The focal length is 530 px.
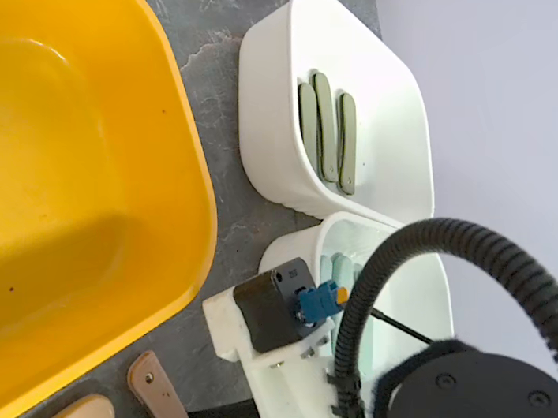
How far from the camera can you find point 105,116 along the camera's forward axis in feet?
0.993

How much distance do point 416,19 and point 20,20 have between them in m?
0.587

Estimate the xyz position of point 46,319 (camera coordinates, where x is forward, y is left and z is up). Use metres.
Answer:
(0.257, 0.118, -0.052)

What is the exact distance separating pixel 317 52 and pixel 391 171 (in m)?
0.146

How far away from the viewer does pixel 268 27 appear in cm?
41.2

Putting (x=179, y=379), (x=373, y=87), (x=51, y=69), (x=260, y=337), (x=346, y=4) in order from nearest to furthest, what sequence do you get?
(x=260, y=337), (x=51, y=69), (x=179, y=379), (x=373, y=87), (x=346, y=4)

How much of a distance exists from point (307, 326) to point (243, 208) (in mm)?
214

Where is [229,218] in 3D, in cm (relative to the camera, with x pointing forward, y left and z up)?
(39.6, 3.9, -0.7)

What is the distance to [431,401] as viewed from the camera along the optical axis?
150 mm

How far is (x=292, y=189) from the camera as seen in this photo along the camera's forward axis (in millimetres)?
396

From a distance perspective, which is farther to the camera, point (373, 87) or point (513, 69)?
point (513, 69)

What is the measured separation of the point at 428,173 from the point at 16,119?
15.96 inches

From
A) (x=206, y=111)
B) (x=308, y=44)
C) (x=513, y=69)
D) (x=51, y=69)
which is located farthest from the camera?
(x=513, y=69)

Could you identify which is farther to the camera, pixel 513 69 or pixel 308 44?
pixel 513 69

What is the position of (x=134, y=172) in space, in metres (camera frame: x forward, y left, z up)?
(0.303, 0.085, 0.020)

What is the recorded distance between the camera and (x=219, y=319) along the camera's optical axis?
0.697ft

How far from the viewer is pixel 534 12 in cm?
66.2

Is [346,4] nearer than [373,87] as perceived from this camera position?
No

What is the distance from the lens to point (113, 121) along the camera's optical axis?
301mm

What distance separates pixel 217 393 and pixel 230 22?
273 millimetres

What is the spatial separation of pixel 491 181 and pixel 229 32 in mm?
410

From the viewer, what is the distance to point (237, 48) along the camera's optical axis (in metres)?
0.440

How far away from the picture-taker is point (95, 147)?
0.305 metres
